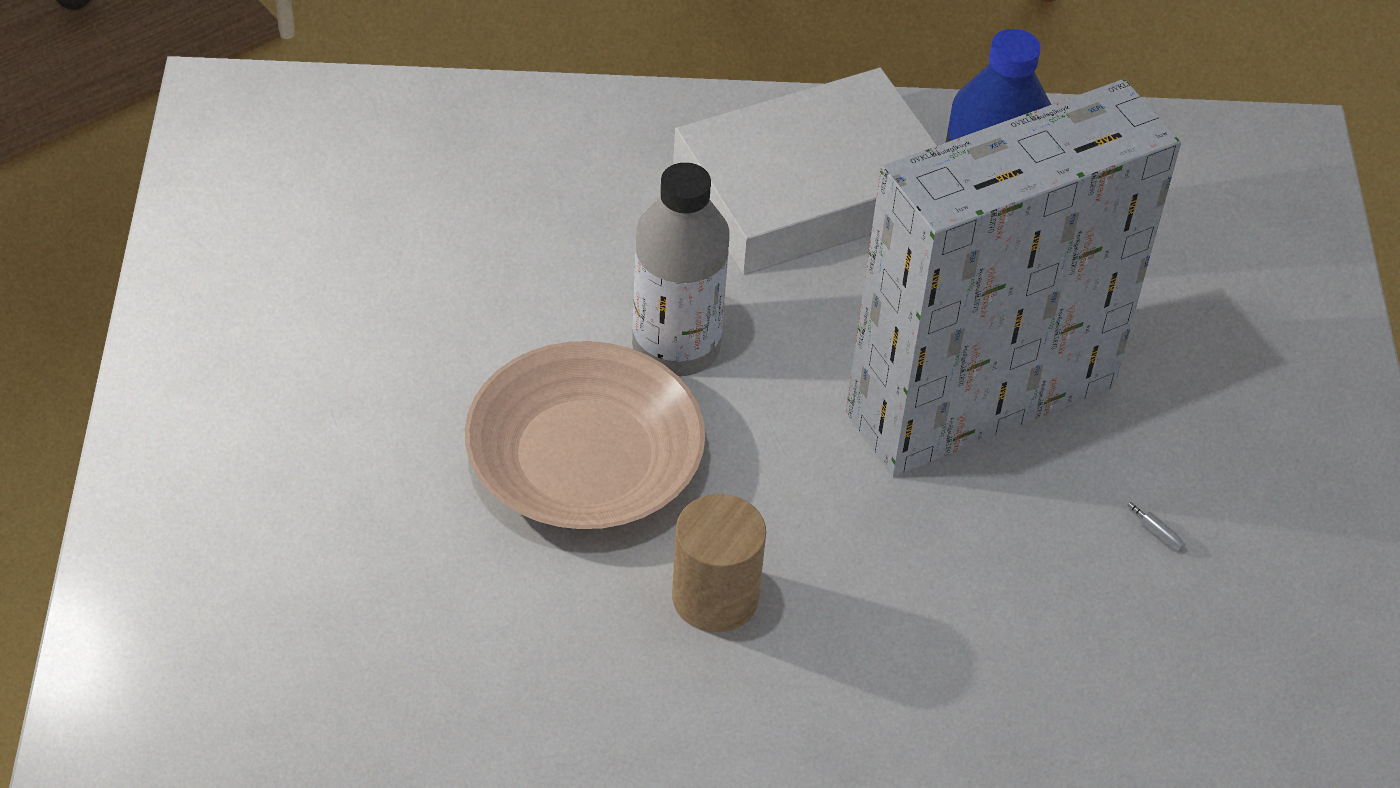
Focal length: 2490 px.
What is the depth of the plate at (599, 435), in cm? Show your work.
True size: about 14.6 cm
Edge pixels: (465, 435), (704, 435)
Size in the image = 704 - 465 = 239 px
Distance = focal length * true size / size in the image = 2490 * 14.6 / 239 = 152.1 cm
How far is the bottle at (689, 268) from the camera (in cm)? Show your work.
True size: about 5.6 cm
Edge pixels: (635, 266), (726, 271)
Size in the image = sqrt((726 - 635)^2 + (271 - 266)^2) = 91 px
Distance = focal length * true size / size in the image = 2490 * 5.6 / 91 = 153.2 cm
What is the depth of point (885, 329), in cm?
147.2
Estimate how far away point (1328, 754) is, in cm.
142.7
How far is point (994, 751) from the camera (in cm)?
141.8
